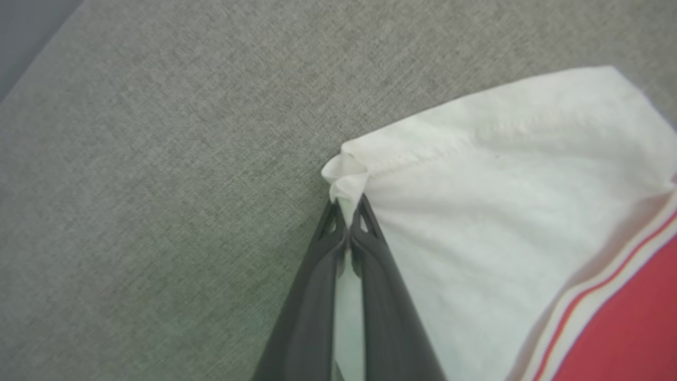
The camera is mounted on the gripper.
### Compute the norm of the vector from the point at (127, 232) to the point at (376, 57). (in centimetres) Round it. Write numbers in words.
Eleven centimetres.

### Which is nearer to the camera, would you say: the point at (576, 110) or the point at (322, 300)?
The point at (322, 300).

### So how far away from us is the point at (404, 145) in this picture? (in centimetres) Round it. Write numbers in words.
Nine centimetres.

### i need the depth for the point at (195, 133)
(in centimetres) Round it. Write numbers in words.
Nine centimetres.

